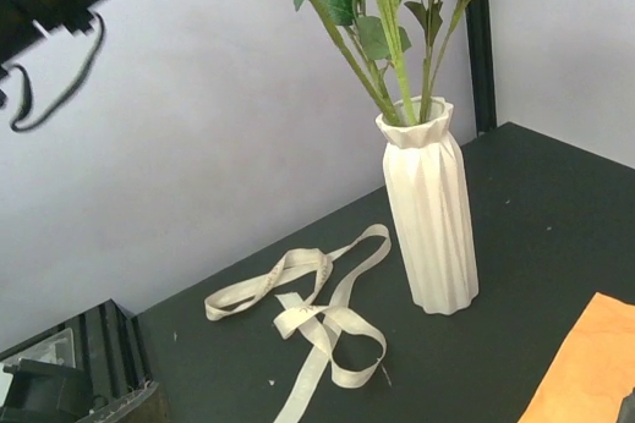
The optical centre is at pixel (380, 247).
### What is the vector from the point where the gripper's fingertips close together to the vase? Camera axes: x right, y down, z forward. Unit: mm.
(36, -113, 345)

